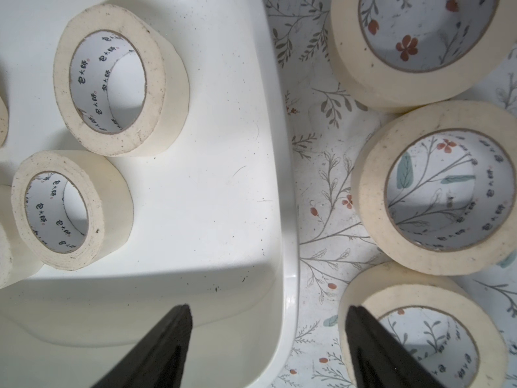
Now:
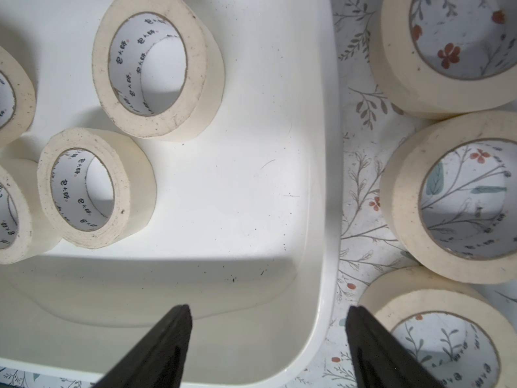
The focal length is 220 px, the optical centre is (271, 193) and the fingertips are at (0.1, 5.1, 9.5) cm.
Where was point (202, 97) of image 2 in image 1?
[164, 110]
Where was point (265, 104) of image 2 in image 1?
[231, 111]
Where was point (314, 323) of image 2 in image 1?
[281, 323]
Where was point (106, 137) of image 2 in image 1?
[76, 157]
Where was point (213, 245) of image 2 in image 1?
[193, 256]
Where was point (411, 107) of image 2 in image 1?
[371, 103]
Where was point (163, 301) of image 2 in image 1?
[148, 316]
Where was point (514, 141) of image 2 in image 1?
[472, 129]
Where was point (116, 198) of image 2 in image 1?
[90, 218]
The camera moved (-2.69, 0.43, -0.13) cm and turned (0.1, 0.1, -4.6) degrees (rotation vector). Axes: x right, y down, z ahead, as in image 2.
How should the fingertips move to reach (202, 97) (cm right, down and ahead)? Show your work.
In image 1: (164, 110)
Lens distortion: small
With the camera's turn undone = (164, 110) rotated by (-0.1, -0.1, 4.6) degrees = (171, 102)
Disparity in x = 171 − 202 = -31 px
Pixels from centre = 171 − 271 = -100 px
Depth = (focal length × move right − pixels from centre × move ahead) ÷ disparity = (220 × (-2.69) − (-100) × (-0.13)) ÷ (-31) = (-591.8 − 13) ÷ (-31) = -604.8 ÷ (-31) = 19.5 cm
Right of the camera ≈ -6.1 cm
Down from the camera ≈ -7.9 cm
Offset = (right, down, depth) − fingertips = (-6.1, -7.9, 19.5) − (0.1, 5.1, 9.5) = (-6.2, -13.0, 10.0) cm
Between the fingers? no
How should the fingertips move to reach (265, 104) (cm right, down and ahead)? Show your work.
In image 1: (231, 111)
Lens distortion: small
With the camera's turn undone = (231, 111) rotated by (-0.1, -0.1, 4.6) degrees = (237, 108)
Disparity in x = 237 − 265 = -28 px
Pixels from centre = 237 − 271 = -34 px
Depth = (focal length × move right − pixels from centre × move ahead) ÷ disparity = (220 × (-2.69) − (-34) × (-0.13)) ÷ (-28) = (-591.8 − 4.42) ÷ (-28) = -596.22 ÷ (-28) = 21.3 cm
Right of the camera ≈ -0.6 cm
Down from the camera ≈ -8.0 cm
Offset = (right, down, depth) − fingertips = (-0.6, -8.0, 21.3) − (0.1, 5.1, 9.5) = (-0.7, -13.1, 11.8) cm
Between the fingers? no
